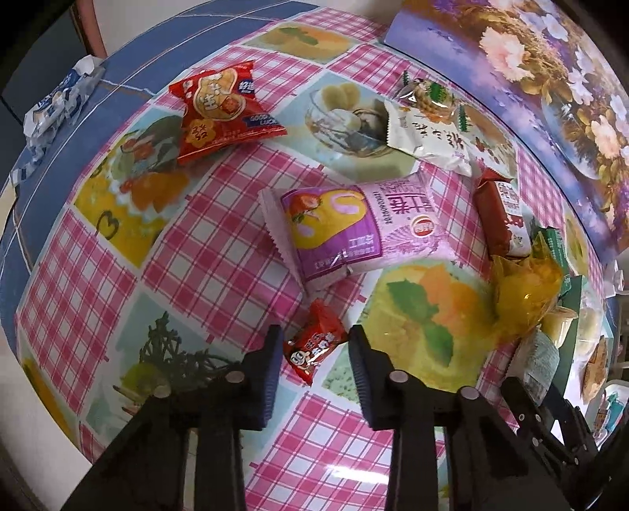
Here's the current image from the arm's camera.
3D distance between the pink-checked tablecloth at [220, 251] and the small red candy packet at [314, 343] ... 7.4 cm
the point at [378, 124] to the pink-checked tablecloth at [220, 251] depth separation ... 3.6 cm
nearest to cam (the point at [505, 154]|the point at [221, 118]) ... the point at [221, 118]
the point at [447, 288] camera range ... 14.7 cm
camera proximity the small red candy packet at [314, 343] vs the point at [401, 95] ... the small red candy packet at [314, 343]
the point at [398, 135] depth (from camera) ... 15.3 cm
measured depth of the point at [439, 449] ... 12.2 cm
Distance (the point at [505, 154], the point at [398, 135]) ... 17.3 cm
